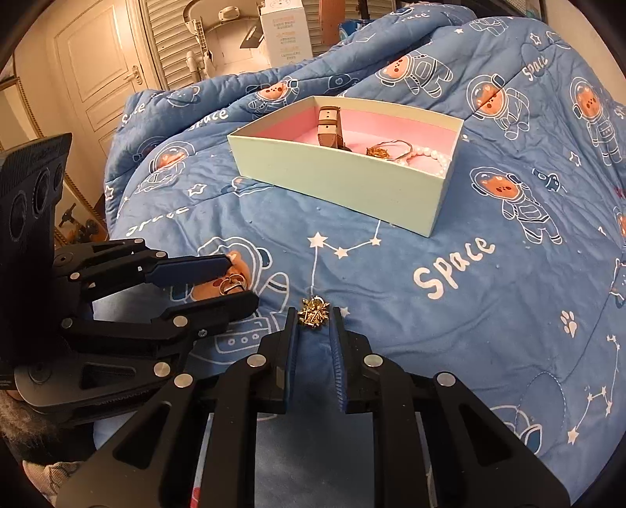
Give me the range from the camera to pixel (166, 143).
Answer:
29.2 centimeters.
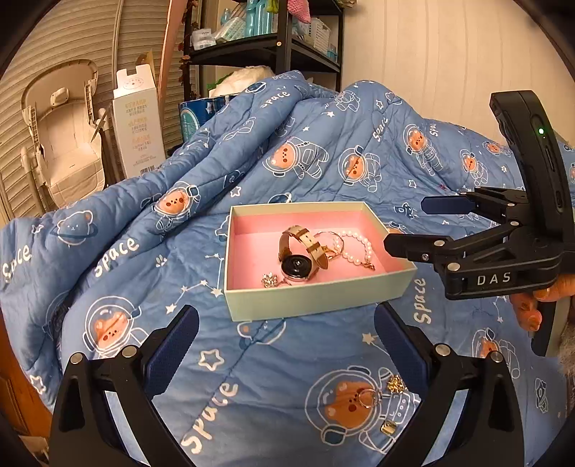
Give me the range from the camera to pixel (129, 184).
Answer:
25.8 centimeters.
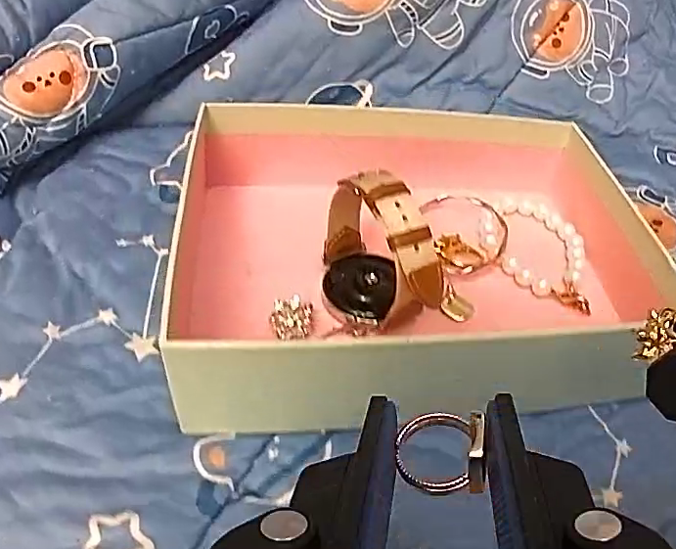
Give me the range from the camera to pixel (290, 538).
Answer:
7.9 centimeters.
